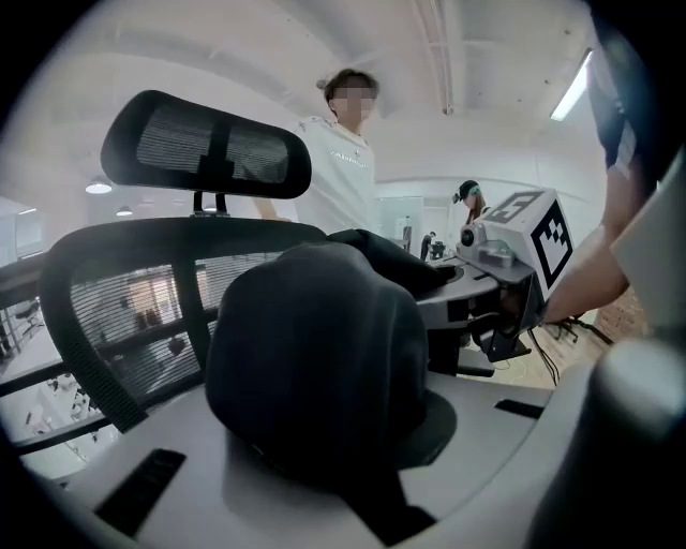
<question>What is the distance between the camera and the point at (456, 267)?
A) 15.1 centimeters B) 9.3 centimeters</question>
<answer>A)</answer>
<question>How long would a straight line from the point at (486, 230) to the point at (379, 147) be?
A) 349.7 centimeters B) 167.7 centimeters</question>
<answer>A)</answer>
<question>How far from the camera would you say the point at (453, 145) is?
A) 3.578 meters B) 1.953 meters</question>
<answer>B)</answer>
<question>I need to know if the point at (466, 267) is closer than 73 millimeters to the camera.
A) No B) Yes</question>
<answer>A)</answer>
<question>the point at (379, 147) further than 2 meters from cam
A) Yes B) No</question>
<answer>A)</answer>
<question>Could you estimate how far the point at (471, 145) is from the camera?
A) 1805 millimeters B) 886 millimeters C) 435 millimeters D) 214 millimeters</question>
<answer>A)</answer>
